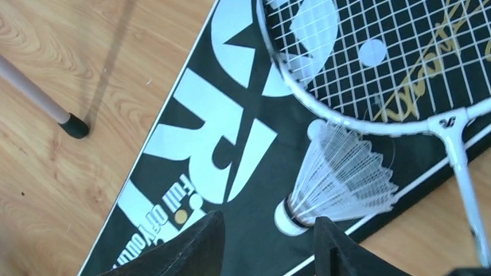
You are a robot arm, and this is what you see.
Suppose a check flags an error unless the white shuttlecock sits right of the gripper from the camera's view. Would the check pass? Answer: yes
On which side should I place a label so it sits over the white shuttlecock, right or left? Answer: right
